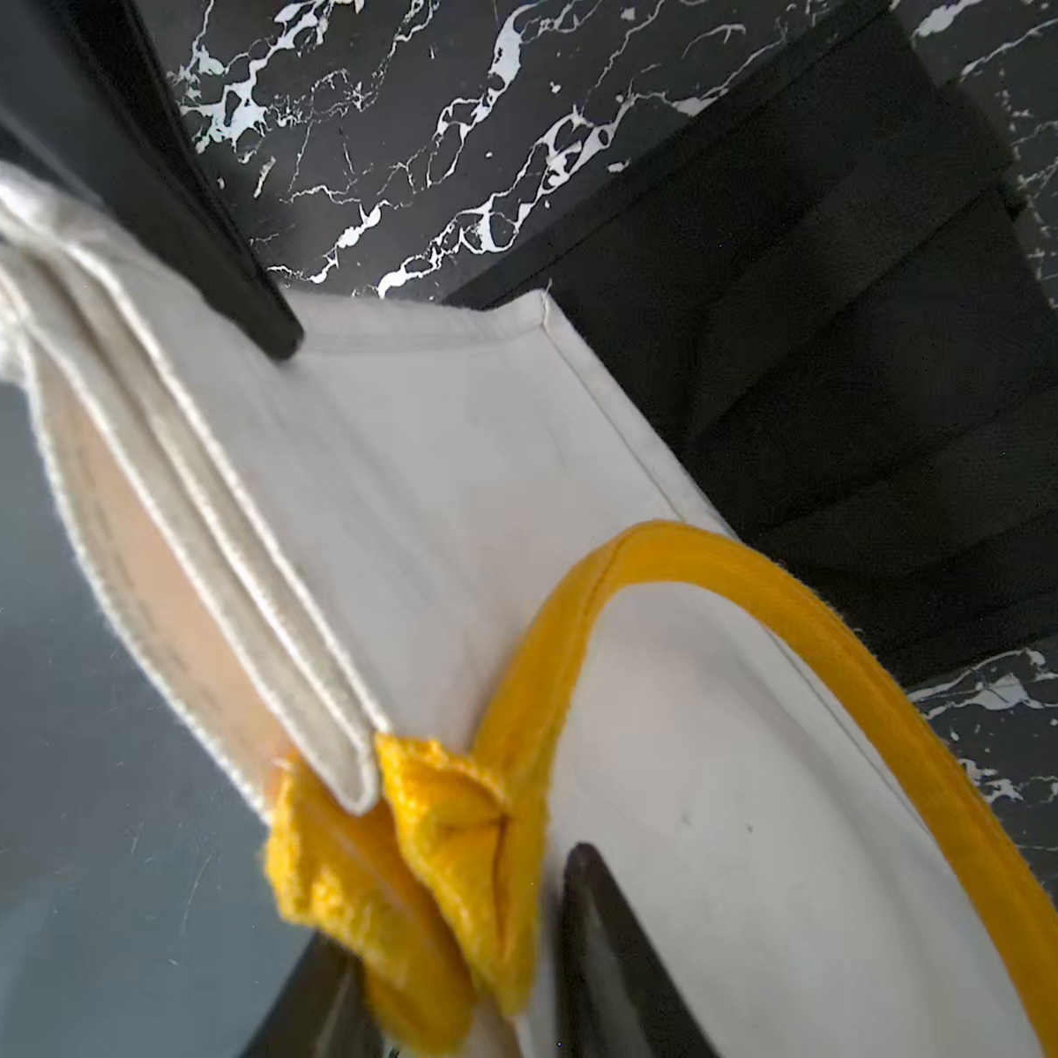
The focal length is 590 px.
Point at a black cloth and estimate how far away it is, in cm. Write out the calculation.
Position in the image: (796, 284)
Edge pixels: (668, 141), (1036, 638)
Size in pixels = √((1036 - 668)² + (638 - 141)²) = 618 px
True size ≈ 26.3 cm
Depth = focal length × true size / size in pixels = 590 × 26.3 / 618 = 25.1 cm
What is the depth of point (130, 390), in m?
0.073
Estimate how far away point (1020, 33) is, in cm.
24.5
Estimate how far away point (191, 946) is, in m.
0.399
